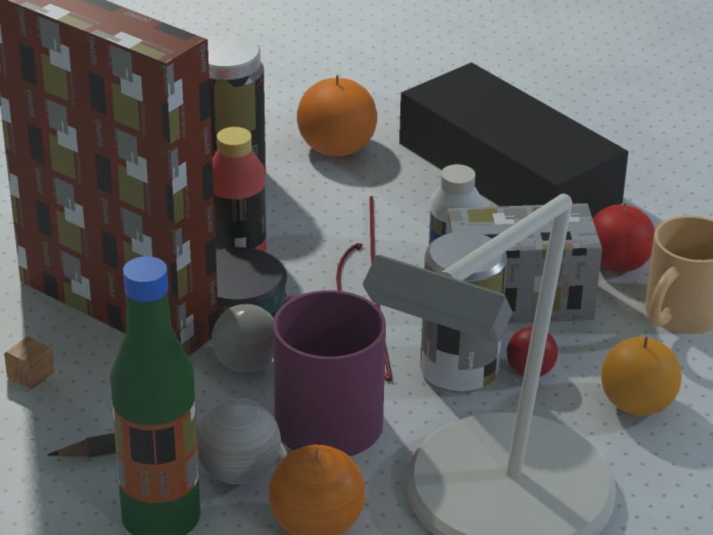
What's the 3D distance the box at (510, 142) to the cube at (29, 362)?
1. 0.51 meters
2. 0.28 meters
1. 0.51 meters

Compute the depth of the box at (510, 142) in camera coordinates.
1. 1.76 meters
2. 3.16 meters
1. 1.76 meters

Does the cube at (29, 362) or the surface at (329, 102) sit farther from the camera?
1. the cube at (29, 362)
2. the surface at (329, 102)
2. the surface at (329, 102)

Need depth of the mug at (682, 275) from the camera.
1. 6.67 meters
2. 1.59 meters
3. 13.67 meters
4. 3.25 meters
2. 1.59 meters

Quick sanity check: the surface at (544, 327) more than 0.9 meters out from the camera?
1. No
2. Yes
2. Yes

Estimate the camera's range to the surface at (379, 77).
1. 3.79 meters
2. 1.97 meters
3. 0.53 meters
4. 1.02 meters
2. 1.97 meters

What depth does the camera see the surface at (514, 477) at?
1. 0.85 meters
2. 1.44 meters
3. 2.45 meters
2. 1.44 meters

